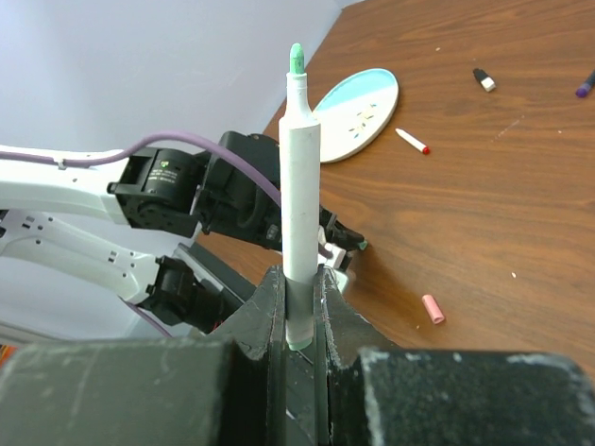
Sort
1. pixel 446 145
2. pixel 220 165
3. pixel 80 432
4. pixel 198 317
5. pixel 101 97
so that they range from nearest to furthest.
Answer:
pixel 80 432 < pixel 220 165 < pixel 446 145 < pixel 198 317 < pixel 101 97

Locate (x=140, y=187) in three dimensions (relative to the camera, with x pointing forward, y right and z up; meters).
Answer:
(0.345, -0.145, 0.033)

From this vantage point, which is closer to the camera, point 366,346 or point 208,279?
point 366,346

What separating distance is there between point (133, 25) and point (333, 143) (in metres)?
0.456

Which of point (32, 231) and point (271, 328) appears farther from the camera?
point (32, 231)

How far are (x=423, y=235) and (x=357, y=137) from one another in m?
0.241

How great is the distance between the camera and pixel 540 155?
0.404 meters

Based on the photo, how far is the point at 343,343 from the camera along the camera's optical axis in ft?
0.244

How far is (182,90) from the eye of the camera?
2.635 ft

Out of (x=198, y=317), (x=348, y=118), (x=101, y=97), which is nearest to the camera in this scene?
(x=198, y=317)

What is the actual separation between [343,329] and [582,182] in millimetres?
395

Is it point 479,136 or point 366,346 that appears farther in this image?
point 479,136

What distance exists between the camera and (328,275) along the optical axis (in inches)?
5.06

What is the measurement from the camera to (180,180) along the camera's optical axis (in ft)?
1.162

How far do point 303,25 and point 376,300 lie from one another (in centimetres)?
76.3

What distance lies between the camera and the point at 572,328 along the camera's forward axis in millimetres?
308

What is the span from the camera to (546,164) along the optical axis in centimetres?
39.5

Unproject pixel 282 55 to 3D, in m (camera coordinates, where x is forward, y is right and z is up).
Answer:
(0.916, -0.036, 0.411)

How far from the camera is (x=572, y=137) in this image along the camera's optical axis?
39.0 cm

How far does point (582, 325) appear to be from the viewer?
0.305 m

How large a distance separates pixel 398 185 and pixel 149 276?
37.6cm

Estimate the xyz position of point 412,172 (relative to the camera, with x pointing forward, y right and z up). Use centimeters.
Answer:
(51.9, 16.1, 7.1)

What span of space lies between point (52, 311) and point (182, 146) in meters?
0.433
